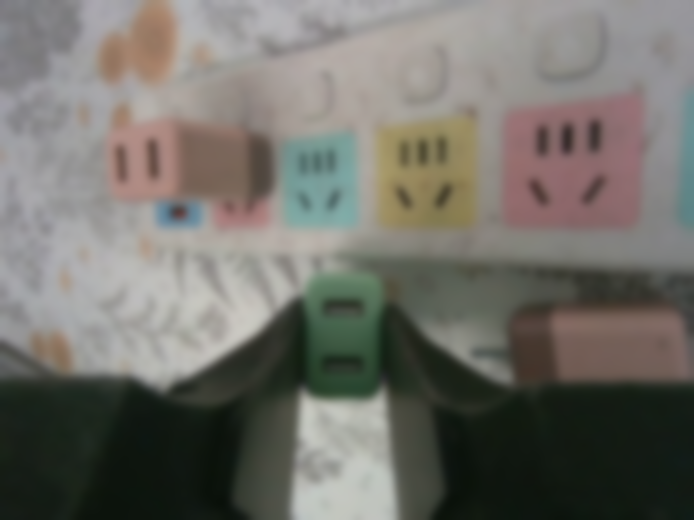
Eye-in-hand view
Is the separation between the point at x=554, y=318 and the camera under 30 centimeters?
yep
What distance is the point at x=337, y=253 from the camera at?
15.9 centimeters
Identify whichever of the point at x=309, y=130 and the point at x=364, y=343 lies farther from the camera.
the point at x=309, y=130
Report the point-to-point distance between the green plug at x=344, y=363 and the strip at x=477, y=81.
9.4 centimeters
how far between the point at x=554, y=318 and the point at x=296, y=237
9.5 centimeters
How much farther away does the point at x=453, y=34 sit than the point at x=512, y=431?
9.1 centimeters
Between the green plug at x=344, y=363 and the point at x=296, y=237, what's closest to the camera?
the green plug at x=344, y=363
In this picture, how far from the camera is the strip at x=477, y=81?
12.5 centimeters
